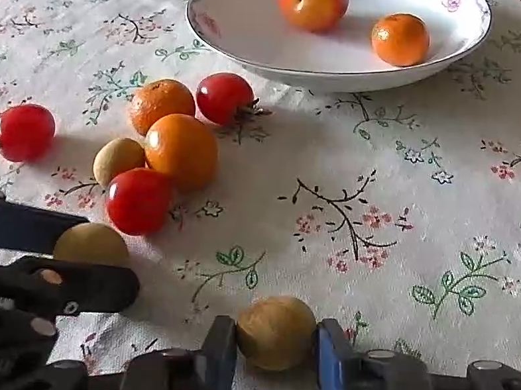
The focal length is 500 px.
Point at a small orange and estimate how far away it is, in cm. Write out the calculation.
Location: (181, 146)
Edges: (152, 126), (214, 174)
Size in the image = √((214 - 152)² + (174 - 126)²) = 78 px
True size ≈ 3.5 cm
Depth = focal length × true size / size in the image = 500 × 3.5 / 78 = 22.4 cm
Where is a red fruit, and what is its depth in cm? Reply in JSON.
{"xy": [23, 134], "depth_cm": 23.3}
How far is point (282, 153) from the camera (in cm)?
23.8
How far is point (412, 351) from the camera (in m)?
0.166
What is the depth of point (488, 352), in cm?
16.1
